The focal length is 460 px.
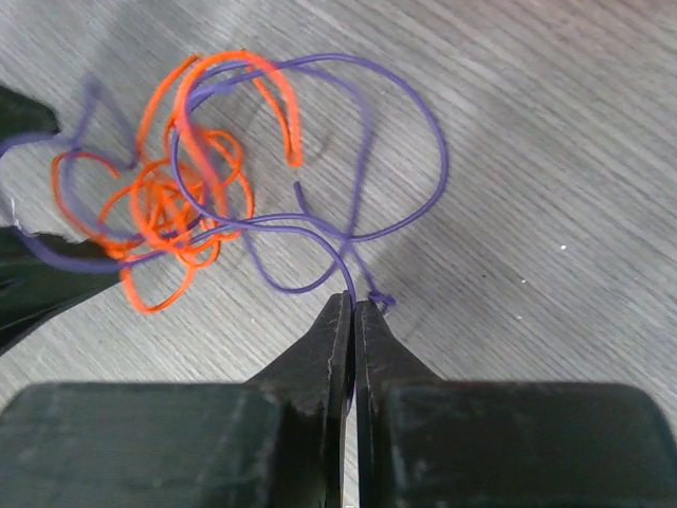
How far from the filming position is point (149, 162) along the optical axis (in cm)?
18.9

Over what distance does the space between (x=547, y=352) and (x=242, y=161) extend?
12.6 centimetres

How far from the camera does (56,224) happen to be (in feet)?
0.712

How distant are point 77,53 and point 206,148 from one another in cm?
7.7

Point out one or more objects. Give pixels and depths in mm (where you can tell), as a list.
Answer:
- orange knot (169, 201): 178 mm
- purple strand (376, 159)

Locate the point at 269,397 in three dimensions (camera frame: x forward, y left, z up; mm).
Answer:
(37, 6, -12)

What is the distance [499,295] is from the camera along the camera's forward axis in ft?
0.477

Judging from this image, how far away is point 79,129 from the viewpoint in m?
0.203

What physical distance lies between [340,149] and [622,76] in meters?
0.088

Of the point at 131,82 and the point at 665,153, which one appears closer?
the point at 665,153

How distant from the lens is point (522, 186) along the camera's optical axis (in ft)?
0.454

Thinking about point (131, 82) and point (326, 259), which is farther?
point (131, 82)

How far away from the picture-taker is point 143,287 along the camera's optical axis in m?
0.202

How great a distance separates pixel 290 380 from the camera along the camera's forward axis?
0.081 metres

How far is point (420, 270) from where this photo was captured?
15.4 cm

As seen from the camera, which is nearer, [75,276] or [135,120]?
[75,276]

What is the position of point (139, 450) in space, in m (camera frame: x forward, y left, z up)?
(0.032, 0.014, -0.014)

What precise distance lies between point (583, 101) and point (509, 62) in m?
0.024
